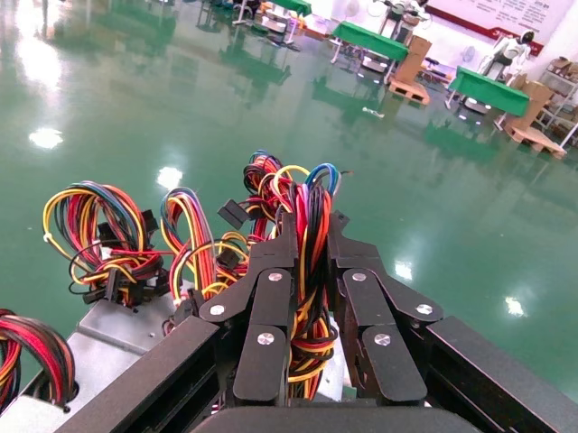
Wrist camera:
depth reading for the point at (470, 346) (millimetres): 87
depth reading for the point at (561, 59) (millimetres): 5568
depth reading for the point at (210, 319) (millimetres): 96
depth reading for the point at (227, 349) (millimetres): 97
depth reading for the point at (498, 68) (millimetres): 5557
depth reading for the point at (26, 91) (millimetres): 2242
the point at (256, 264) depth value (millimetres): 122
